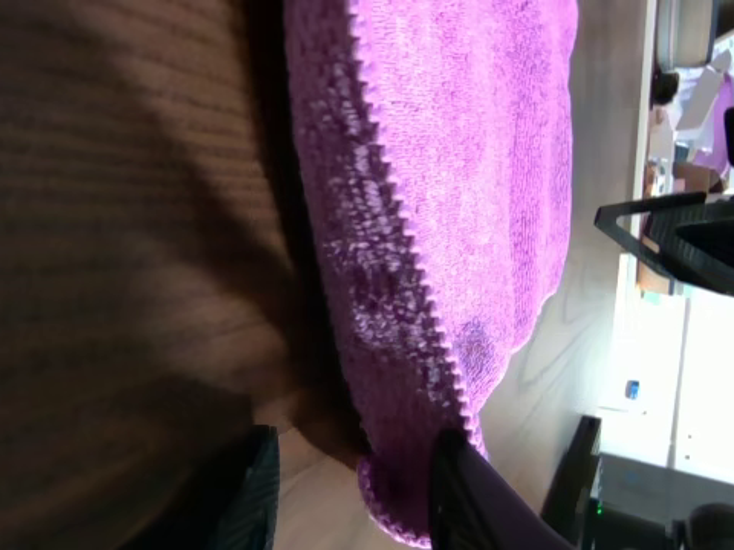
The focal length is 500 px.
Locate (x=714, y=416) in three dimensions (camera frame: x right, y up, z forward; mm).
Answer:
(1934, -788, 2802)

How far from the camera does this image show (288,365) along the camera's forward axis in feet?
0.35

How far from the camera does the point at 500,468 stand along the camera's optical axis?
284 mm

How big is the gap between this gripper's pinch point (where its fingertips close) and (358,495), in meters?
0.05

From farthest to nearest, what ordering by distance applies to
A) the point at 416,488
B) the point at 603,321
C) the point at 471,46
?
1. the point at 603,321
2. the point at 471,46
3. the point at 416,488

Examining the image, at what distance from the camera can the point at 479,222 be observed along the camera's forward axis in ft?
0.61

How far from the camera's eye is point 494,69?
0.19 metres

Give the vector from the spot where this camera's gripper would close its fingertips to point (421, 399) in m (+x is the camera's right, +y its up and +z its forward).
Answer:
(0.016, 0.008, 0.010)

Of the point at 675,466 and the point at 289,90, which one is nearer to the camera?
the point at 289,90

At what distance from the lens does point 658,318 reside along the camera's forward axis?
288.3 centimetres

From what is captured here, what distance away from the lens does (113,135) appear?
0.07 meters

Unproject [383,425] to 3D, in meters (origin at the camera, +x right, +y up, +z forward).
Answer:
(0.003, -0.033, 0.110)

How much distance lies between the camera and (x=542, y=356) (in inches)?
14.05

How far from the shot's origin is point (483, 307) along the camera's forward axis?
0.638ft

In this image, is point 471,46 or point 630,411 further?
point 630,411

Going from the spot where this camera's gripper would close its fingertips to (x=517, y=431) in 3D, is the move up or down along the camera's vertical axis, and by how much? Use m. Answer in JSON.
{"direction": "down", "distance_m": 0.063}

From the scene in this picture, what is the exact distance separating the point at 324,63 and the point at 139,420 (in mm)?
67

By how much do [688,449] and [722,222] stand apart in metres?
3.23

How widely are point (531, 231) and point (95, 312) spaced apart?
0.716 feet

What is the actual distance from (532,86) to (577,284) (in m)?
0.28

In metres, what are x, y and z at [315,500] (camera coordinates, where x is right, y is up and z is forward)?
(-0.013, -0.055, 0.120)

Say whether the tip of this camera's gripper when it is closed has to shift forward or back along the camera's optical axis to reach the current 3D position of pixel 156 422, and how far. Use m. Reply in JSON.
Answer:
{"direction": "back", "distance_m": 0.017}

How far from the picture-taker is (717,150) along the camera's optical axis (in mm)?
1457

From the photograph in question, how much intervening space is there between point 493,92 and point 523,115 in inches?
1.90

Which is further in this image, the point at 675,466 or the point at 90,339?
the point at 675,466

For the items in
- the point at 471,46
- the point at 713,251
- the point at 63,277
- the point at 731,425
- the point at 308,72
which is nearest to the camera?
the point at 63,277

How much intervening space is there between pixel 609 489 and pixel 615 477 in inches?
4.79
